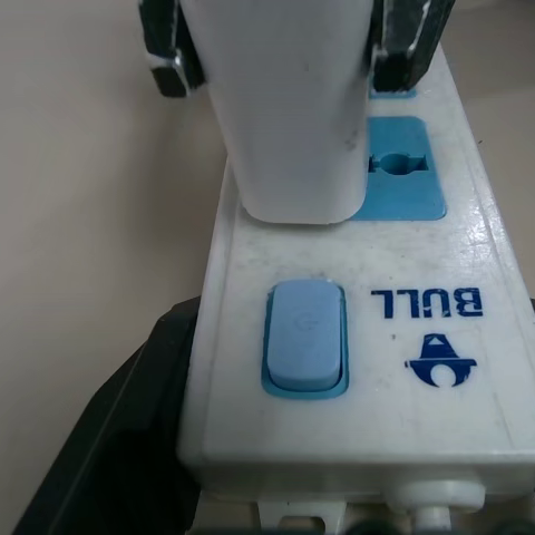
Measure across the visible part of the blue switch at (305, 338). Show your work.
True size ≈ 1.9 cm
Edge pixels: (305, 279), (305, 398)
Apparent size = 398 - 279 = 119 px
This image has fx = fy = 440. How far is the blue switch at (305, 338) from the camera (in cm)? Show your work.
Distance from the camera = focal length × true size / apparent size = 440 × 1.9 / 119 = 7.0 cm
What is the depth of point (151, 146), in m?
0.14
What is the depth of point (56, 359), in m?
0.10
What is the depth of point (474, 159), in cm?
9.4
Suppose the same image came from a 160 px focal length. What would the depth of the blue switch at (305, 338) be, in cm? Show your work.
Distance from the camera = focal length × true size / apparent size = 160 × 1.9 / 119 = 2.6 cm
